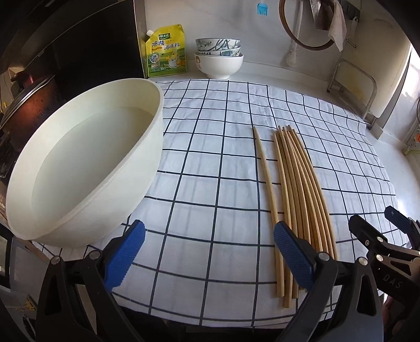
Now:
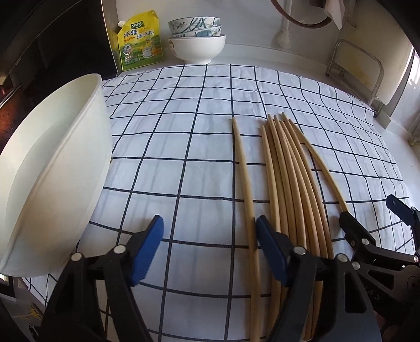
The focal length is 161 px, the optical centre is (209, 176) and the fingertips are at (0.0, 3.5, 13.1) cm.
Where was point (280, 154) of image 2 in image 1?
[287, 155]
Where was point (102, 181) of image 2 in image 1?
[156, 167]
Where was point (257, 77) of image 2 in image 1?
[269, 95]
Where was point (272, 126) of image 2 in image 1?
[281, 134]
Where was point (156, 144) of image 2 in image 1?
[197, 142]
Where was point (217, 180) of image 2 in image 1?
[245, 168]
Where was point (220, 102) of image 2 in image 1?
[242, 114]
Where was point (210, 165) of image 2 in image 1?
[240, 159]
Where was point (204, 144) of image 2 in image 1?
[234, 144]
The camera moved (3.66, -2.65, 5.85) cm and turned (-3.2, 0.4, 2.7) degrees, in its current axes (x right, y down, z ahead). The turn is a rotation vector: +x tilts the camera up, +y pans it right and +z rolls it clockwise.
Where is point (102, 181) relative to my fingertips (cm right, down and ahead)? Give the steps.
In image 1: (156, 167)
Lens distortion: too large to triangulate
Depth by eye ~ 12.7 cm
Right of the camera ~ -10.1 cm
Down from the camera ~ 0.4 cm
From the fingertips = (right, down, depth) - fingertips = (-10.1, 0.4, 12.7) - (0.0, 3.5, 13.1) = (-10.1, -3.1, -0.4) cm
Between the fingers? no
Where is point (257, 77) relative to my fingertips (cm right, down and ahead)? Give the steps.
In image 1: (269, 95)
Lens distortion: too large to triangulate
Depth by eye ~ 25.1 cm
Right of the camera ~ 9.0 cm
Down from the camera ~ -18.5 cm
From the fingertips = (right, down, depth) - fingertips = (9.0, -18.5, 25.1) - (0.0, 3.5, 13.1) = (9.0, -22.0, 12.0) cm
Between the fingers? no
